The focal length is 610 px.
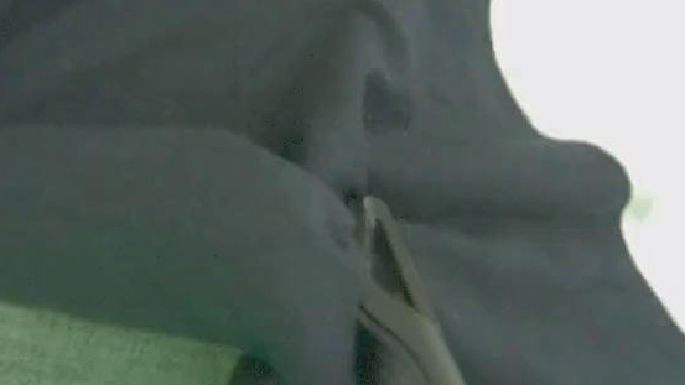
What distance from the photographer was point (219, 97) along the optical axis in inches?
4.57

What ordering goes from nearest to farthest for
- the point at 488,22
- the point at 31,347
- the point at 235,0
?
the point at 31,347, the point at 235,0, the point at 488,22

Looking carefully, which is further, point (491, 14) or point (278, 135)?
point (491, 14)

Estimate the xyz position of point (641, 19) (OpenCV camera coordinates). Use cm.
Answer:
(8.1, -4.8, 16.6)

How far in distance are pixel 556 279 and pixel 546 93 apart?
0.156ft

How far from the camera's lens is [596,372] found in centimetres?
13.1

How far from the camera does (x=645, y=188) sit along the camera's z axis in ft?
0.497

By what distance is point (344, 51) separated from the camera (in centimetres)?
12.0

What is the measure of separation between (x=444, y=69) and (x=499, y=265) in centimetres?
4.5

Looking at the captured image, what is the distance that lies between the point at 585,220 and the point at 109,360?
10.3 centimetres

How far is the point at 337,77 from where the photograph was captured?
0.384 ft

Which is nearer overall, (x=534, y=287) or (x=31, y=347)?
(x=31, y=347)

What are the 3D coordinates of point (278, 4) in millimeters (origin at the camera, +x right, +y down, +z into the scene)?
(-14, -40, 126)

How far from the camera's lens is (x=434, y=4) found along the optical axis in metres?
0.137

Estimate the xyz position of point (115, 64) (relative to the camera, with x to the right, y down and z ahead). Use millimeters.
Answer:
(-44, -25, 115)

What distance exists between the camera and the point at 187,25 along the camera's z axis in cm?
12.1

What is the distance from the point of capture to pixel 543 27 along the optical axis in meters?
0.156

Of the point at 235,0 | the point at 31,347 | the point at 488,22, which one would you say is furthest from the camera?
the point at 488,22

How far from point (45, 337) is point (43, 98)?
45 mm

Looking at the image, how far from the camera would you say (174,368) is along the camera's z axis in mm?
111

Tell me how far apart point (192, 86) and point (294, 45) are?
2.2cm

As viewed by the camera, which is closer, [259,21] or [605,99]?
[259,21]

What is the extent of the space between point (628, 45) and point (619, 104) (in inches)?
0.73
